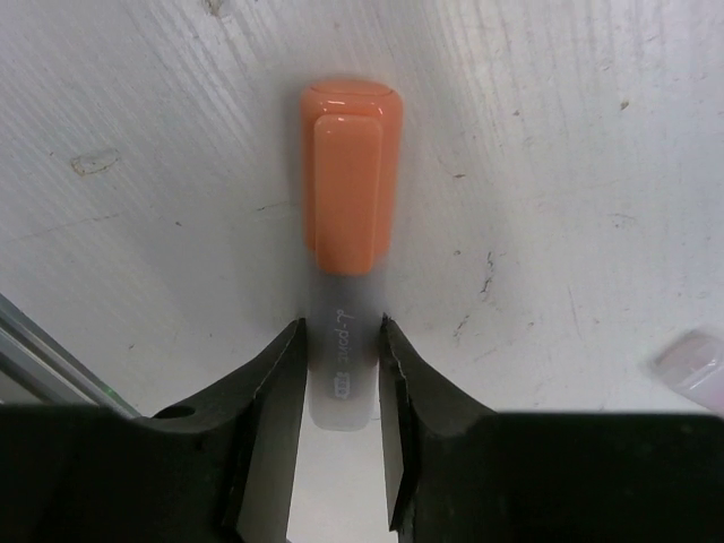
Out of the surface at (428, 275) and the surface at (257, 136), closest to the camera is the surface at (257, 136).
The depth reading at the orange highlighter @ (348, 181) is 10 cm.
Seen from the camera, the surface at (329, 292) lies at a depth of 12 cm.
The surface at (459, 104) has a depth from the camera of 11 cm.
